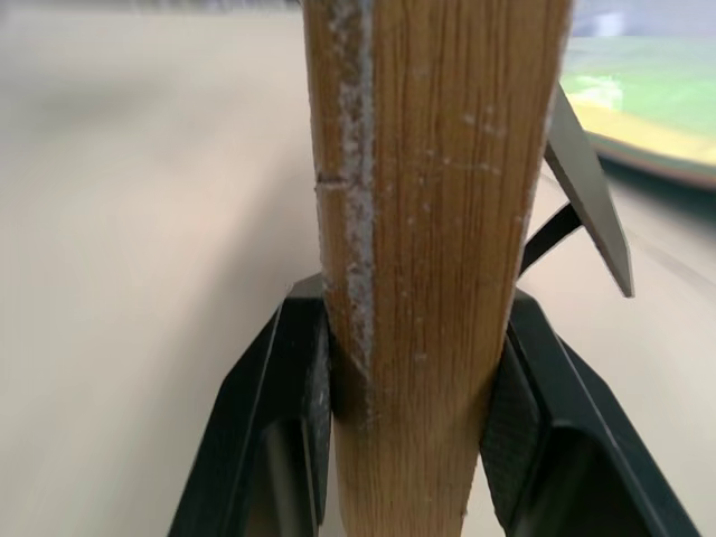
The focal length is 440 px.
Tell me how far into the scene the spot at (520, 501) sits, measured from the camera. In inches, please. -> 2.5 inches
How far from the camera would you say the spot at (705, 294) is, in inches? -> 7.6 inches
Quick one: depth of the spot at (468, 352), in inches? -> 2.6 inches
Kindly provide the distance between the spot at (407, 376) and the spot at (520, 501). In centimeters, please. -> 2.4 centimeters
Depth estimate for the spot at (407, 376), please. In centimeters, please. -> 6.7 centimeters
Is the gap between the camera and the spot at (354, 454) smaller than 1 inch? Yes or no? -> no
